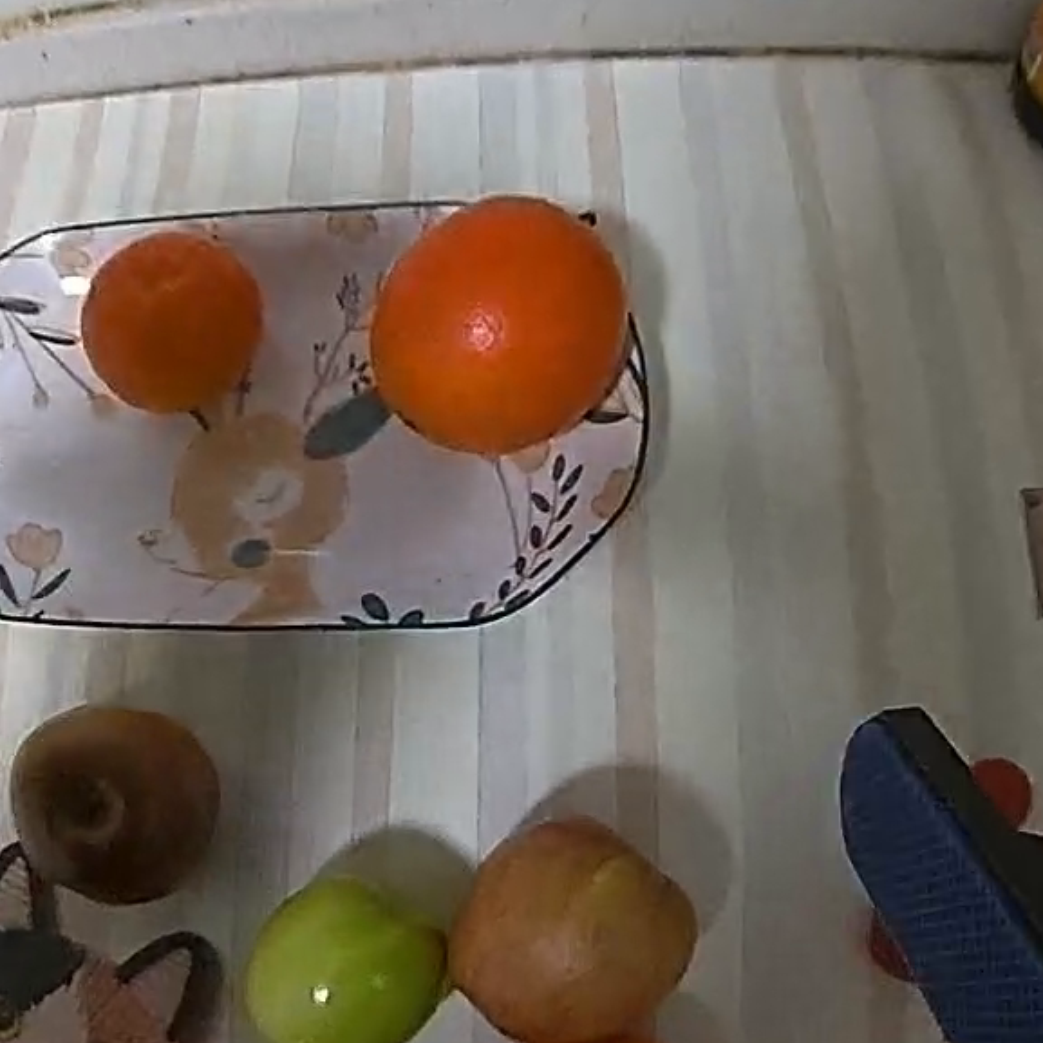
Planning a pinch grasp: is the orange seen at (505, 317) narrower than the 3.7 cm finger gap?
no
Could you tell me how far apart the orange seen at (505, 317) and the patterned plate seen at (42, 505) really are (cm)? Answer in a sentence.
Taking depth into account, the orange seen at (505, 317) and the patterned plate seen at (42, 505) are 18 cm apart.
